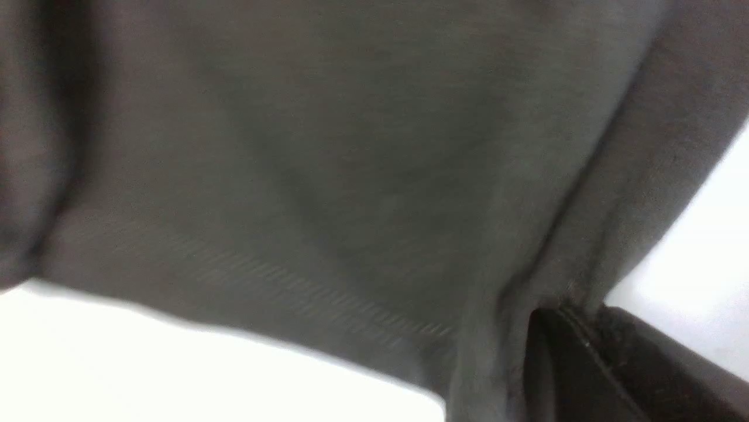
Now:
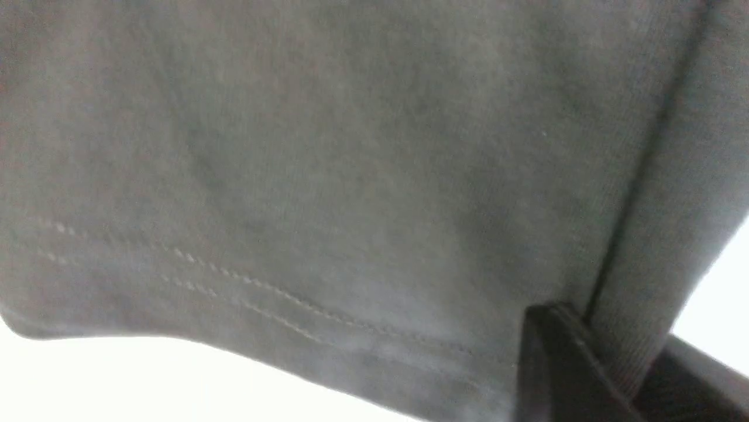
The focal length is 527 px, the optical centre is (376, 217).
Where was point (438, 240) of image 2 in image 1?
[491, 266]
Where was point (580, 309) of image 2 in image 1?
moved
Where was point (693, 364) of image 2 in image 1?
on the gripper
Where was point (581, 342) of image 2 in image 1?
on the gripper
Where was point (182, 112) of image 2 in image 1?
[268, 166]
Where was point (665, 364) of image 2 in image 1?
on the gripper
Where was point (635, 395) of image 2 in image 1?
on the gripper
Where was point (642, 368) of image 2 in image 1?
on the gripper
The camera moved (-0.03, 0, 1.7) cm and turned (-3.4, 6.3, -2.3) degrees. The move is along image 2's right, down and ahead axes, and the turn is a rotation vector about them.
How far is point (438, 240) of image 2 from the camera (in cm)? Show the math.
In image 1: (491, 266)
Lens distortion: small
Corrected for the turn = (491, 266) rotated by (3.4, -6.3, 2.3) degrees = (430, 237)
Parallax in x = 430 - 438 = -8 px, too small to triangulate
Estimated depth: about 11.3 cm
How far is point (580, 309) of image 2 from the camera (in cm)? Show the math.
In image 1: it moved, so can't triangulate
Estimated depth: about 11.0 cm
